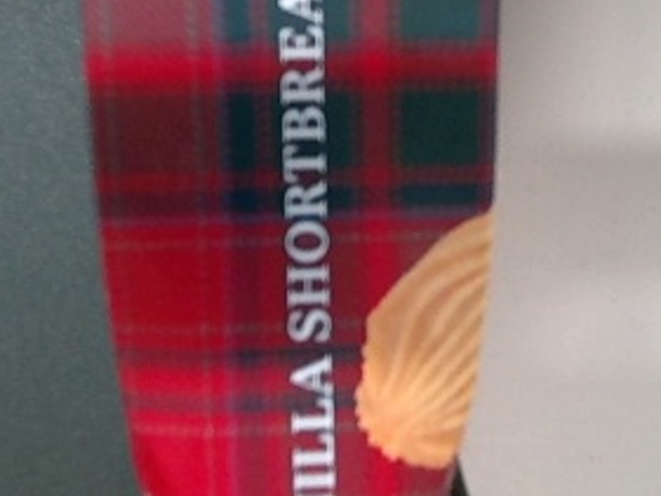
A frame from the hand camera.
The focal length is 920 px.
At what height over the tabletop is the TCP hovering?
4.5 cm
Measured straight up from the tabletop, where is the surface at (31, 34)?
0.0 cm
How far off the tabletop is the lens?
20.3 cm
